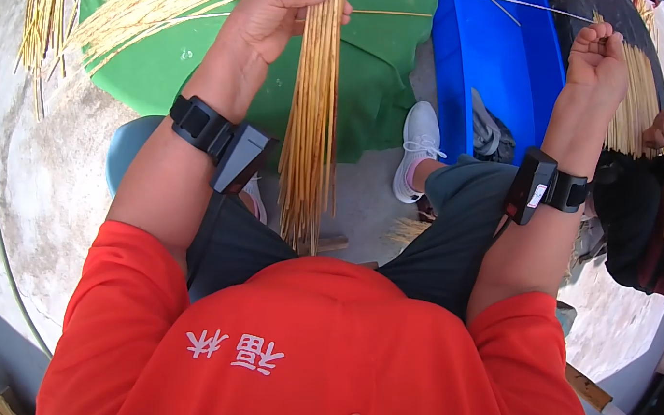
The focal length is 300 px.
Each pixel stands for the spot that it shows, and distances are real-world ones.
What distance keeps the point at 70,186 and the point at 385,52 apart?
0.94m

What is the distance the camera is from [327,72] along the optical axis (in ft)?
0.93

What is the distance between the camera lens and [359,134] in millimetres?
674

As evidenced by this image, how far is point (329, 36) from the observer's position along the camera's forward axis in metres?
0.26

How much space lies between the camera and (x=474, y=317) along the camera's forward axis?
11.42 inches

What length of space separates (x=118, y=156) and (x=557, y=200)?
0.45m

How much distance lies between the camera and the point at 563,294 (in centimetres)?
89.1

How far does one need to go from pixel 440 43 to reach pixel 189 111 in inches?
28.75

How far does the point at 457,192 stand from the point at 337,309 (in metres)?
0.26

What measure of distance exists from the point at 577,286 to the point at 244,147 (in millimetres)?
1367

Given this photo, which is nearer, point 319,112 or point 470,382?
point 470,382

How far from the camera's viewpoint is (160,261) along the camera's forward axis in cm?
22.2

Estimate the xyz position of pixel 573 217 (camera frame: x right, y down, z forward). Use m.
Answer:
(0.243, 0.018, 0.225)

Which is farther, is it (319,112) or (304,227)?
(304,227)

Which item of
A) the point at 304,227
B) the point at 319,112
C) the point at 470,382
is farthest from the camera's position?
the point at 304,227

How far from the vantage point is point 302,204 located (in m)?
0.42

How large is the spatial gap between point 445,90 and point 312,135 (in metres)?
0.53

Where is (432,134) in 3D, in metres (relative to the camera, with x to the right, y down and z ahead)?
(0.249, -0.176, 0.689)

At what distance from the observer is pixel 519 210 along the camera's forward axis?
23.4 cm

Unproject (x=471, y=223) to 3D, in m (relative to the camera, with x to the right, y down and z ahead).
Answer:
(0.172, 0.022, 0.339)

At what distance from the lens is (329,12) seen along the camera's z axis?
237 millimetres

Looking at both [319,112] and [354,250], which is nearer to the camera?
[319,112]

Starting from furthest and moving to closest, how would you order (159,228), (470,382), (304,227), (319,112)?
1. (304,227)
2. (319,112)
3. (159,228)
4. (470,382)
